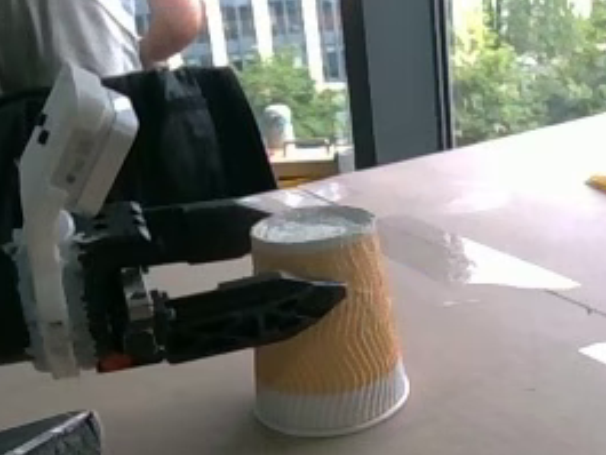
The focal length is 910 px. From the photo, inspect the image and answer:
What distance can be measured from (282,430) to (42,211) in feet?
0.452

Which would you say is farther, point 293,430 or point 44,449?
point 293,430

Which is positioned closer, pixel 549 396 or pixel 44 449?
pixel 44 449

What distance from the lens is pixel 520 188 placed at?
0.713 m

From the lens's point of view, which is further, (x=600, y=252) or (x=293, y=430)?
(x=600, y=252)

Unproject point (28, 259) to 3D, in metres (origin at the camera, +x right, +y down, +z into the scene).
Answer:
(-0.099, 0.012, 0.335)

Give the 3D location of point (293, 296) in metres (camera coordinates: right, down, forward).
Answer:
(-0.004, 0.027, 0.359)

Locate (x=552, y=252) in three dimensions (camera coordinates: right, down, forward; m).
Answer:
(0.156, 0.016, 0.567)

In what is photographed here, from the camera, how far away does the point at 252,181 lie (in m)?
1.115

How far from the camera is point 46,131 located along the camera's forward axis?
0.334m

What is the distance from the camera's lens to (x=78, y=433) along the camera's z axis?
0.095 metres

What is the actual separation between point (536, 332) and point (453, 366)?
56 mm

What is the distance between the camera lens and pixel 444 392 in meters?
0.407

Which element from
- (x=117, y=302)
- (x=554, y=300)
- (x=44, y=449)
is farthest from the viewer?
(x=554, y=300)

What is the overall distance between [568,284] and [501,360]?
105 millimetres

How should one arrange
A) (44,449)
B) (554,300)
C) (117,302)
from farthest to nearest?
1. (554,300)
2. (117,302)
3. (44,449)

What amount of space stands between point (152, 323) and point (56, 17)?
93.5 cm

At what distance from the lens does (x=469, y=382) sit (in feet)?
1.351

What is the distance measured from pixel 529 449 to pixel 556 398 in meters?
0.042

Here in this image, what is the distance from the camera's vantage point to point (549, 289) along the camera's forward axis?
512 millimetres

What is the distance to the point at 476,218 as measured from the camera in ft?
2.155

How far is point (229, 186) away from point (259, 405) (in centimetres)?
72.6

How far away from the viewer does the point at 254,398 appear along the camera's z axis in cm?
40.7
